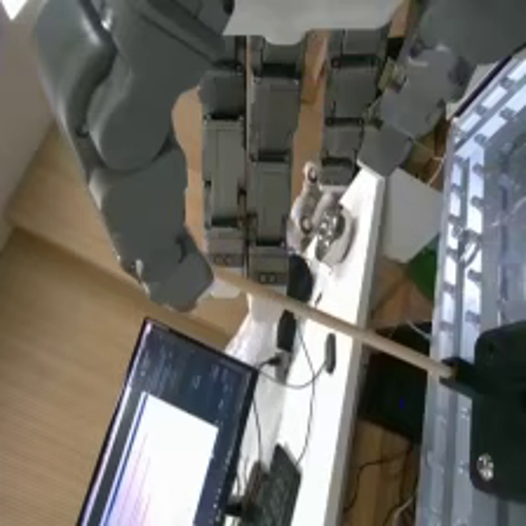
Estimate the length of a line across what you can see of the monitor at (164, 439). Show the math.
Physical span ≈ 32.0 cm
Opposite edges: (113, 422), (236, 463)
Span in pixels = √((236 − 113)² + (463 − 422)²) = 130 px
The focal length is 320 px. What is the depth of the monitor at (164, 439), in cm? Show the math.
Depth = focal length × physical span ÷ span in pixels = 320 × 32.0 ÷ 130 = 78.8 cm
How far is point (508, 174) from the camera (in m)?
0.237
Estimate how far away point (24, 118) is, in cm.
227.9
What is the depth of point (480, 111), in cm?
28.5
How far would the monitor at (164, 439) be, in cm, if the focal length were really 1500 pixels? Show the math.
Depth = focal length × physical span ÷ span in pixels = 1500 × 32.0 ÷ 130 = 369.2 cm
